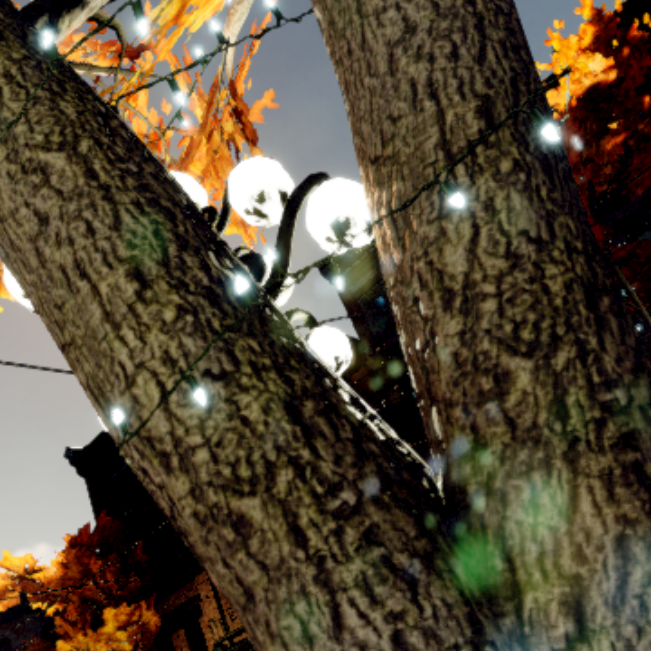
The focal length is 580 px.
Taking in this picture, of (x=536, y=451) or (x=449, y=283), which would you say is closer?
(x=536, y=451)

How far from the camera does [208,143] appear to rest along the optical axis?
14.2ft

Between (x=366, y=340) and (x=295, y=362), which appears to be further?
(x=366, y=340)

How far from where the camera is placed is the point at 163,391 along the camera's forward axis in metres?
0.84

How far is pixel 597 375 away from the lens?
2.20 ft

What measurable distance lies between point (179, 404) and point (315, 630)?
0.35 meters

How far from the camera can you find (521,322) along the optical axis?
739mm

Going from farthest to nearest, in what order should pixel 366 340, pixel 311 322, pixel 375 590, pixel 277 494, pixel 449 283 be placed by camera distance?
1. pixel 366 340
2. pixel 311 322
3. pixel 449 283
4. pixel 277 494
5. pixel 375 590

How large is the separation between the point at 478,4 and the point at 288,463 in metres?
0.79

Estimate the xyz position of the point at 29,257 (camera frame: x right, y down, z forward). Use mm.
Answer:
(-478, -99, 1068)

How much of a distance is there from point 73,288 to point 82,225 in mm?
103

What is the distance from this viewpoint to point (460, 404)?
0.77m

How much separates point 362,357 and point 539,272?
63.5ft

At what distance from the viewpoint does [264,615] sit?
2.27 ft

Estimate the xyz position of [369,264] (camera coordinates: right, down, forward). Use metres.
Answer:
(1.68, -2.03, 21.24)

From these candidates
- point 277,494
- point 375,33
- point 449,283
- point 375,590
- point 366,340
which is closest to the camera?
point 375,590

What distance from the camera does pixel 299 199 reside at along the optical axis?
2.19 m

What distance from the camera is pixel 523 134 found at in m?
0.88

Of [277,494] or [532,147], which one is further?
[532,147]

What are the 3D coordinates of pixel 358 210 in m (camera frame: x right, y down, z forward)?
(0.12, -0.36, 1.95)

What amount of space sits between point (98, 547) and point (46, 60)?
23.7 metres

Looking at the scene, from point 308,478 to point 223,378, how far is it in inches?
7.5

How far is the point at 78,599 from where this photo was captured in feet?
67.8
